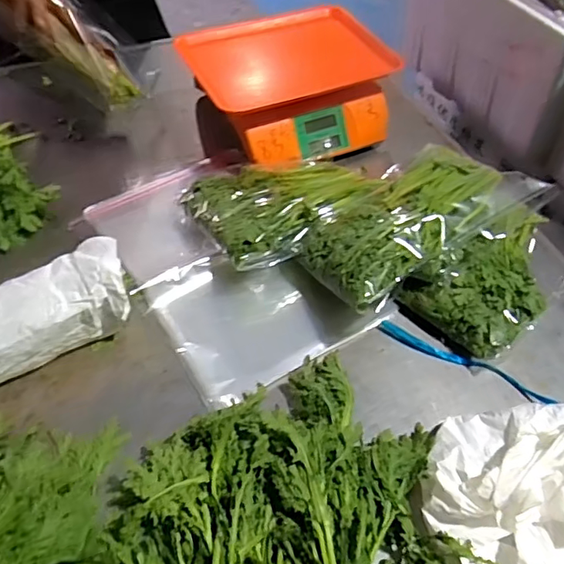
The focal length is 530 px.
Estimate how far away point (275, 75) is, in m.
0.775
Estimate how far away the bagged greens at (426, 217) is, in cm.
67.6
